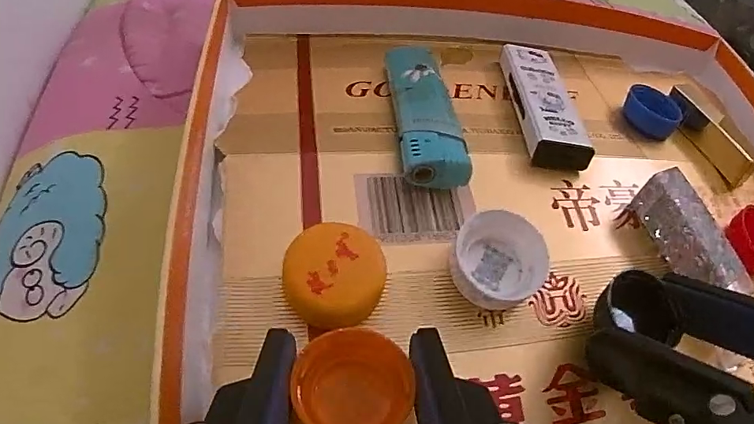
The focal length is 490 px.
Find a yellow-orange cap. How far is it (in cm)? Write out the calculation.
Position in the image: (331, 266)
Opposite edges: (282, 275), (386, 275)
Span in the image = 386 - 282 = 104 px
True span ≈ 2.9 cm
Depth = focal length × true span / span in the image = 490 × 2.9 / 104 = 13.7 cm
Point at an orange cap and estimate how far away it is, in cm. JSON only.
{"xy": [353, 384], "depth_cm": 12.1}
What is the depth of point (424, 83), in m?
0.19
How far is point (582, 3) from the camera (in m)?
0.22
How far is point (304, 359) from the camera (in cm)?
11.7
